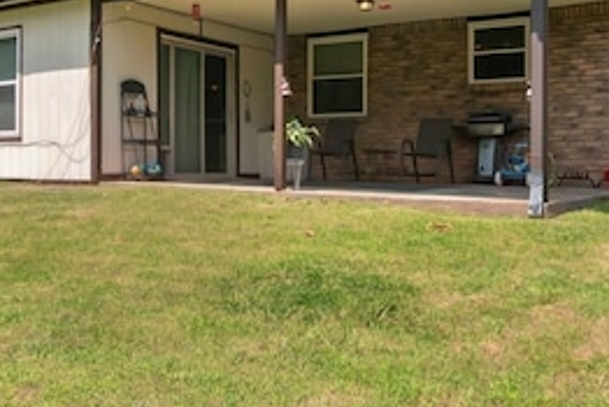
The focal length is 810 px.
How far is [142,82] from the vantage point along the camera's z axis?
11141 millimetres

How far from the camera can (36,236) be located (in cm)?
644

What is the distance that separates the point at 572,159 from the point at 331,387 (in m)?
8.48

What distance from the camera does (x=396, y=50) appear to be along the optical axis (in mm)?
12600

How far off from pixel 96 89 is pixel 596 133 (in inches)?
260

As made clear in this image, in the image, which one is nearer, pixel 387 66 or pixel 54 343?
pixel 54 343

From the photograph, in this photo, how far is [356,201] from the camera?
8.20 m

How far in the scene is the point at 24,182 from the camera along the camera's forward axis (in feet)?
36.2

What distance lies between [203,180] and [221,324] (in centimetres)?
776

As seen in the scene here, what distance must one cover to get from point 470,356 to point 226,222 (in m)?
3.45

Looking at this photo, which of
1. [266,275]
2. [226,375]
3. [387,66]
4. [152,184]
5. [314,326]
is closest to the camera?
[226,375]

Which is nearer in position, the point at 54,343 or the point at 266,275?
the point at 54,343

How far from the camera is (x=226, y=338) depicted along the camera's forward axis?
4067 mm

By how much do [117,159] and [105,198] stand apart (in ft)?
7.30

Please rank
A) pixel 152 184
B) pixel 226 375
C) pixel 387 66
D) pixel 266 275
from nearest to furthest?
pixel 226 375
pixel 266 275
pixel 152 184
pixel 387 66

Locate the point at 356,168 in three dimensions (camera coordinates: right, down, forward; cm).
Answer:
(81, -56, 1295)

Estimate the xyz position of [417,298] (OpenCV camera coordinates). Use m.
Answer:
(0.64, 0.54, 4.69)

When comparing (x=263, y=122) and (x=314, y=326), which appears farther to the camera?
(x=263, y=122)

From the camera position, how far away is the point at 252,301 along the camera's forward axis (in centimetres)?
464

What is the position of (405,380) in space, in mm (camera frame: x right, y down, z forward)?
(431, 765, 3563)

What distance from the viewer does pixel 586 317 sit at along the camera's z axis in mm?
4418

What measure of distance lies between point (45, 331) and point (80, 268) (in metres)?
1.26

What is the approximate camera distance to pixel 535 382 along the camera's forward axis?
3.57 metres
